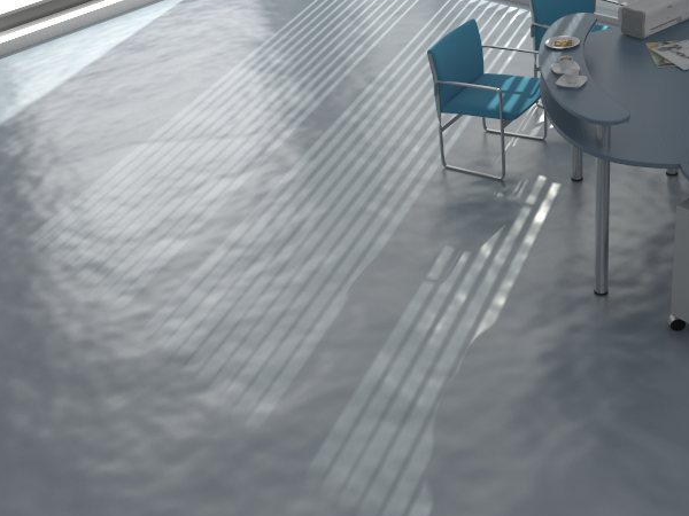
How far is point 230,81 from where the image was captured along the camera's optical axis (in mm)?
7296

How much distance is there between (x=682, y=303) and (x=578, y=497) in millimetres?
1061

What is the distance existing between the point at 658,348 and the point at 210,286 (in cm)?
213

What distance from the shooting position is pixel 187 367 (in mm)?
4549

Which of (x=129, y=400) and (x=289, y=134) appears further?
(x=289, y=134)

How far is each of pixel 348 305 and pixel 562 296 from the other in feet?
3.20

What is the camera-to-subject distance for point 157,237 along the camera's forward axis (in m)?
5.54

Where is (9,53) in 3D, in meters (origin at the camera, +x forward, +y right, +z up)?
(8.42, -2.83, 1.73)

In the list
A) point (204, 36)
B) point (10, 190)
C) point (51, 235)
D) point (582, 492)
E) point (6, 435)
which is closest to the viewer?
point (582, 492)

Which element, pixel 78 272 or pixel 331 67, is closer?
pixel 78 272

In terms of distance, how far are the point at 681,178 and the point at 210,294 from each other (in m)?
2.53

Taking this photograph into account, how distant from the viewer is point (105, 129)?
6.87 m

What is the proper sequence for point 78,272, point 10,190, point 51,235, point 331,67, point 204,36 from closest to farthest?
point 78,272
point 51,235
point 10,190
point 331,67
point 204,36

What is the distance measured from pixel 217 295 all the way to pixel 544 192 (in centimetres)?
183

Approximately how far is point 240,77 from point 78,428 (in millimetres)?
3695

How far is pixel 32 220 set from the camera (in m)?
5.88

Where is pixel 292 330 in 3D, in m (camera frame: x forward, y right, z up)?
(4.69, -0.24, -0.33)

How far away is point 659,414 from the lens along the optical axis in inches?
157

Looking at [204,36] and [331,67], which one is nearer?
[331,67]

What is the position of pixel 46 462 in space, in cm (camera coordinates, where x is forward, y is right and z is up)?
(413, -122, -84)

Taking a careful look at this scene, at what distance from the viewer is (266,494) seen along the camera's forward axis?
152 inches

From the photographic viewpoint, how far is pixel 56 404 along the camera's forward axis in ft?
14.6

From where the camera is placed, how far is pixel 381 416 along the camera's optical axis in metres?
4.14
